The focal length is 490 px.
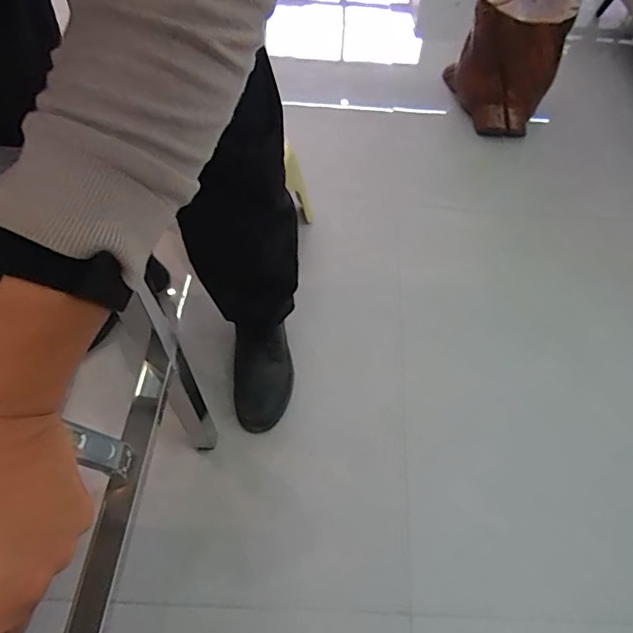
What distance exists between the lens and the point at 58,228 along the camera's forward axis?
0.214m

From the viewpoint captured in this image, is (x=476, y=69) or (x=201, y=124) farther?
(x=476, y=69)

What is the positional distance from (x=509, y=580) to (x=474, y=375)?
35.3 cm

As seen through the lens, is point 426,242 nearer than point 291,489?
No

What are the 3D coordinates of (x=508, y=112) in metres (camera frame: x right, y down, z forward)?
(0.464, -0.491, 1.154)

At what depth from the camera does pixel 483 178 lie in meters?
1.346

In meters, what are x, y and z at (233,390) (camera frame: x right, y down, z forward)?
(-0.136, 0.123, 0.841)

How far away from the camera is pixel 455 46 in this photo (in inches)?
70.87

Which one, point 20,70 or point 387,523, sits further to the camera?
point 387,523

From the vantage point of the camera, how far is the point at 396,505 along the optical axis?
0.784 metres

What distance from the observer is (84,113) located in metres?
0.217

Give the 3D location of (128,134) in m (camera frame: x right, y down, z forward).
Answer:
(-0.082, -0.080, 0.221)

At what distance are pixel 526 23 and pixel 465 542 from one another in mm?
1009

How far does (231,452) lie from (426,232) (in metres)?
0.690

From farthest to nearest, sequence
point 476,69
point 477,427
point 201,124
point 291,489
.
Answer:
point 476,69, point 477,427, point 291,489, point 201,124

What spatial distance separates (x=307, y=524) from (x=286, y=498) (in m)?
0.049

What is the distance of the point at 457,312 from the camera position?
1.034 m

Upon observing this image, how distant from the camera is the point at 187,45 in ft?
0.714

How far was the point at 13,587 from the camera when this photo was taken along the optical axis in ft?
0.700

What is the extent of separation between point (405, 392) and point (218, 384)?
336 millimetres

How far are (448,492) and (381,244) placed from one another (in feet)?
1.860

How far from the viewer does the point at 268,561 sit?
732 mm

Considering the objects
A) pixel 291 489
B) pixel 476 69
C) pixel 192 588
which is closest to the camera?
pixel 192 588
